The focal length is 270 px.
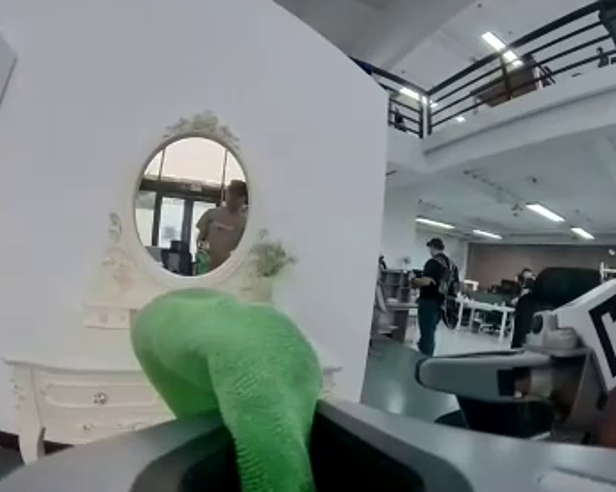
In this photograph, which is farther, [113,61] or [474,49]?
[474,49]

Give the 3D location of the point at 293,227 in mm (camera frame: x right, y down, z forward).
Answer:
(-64, -86, 1221)

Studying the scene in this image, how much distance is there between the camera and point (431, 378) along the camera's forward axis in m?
0.19

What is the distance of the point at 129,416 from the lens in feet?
1.89

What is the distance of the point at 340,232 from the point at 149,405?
1.07 m

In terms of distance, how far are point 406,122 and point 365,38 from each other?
7.076 feet

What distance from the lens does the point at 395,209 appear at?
15.404 ft

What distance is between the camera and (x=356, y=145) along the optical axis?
139.4 cm

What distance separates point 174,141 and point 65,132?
1.565 ft

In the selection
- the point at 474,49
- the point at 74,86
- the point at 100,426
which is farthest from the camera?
the point at 474,49

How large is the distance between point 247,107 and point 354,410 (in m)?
1.29

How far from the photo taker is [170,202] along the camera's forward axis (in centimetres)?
104.7

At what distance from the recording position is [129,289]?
92.7cm

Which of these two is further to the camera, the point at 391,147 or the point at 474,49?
the point at 474,49

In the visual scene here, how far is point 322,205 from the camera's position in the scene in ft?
4.23

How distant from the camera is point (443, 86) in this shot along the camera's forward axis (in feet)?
11.77

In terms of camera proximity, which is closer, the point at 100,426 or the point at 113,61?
the point at 100,426

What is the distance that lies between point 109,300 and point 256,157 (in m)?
0.85

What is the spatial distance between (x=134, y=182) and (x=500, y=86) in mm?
4022

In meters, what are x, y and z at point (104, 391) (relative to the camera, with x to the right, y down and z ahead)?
(-0.542, 0.381, 0.546)

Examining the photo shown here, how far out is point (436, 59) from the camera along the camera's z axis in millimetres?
4333

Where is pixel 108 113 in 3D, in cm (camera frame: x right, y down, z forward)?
(-81.8, -57.2, 90.7)

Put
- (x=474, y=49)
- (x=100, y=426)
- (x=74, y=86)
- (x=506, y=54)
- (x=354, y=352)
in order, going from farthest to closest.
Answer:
(x=474, y=49)
(x=506, y=54)
(x=354, y=352)
(x=74, y=86)
(x=100, y=426)
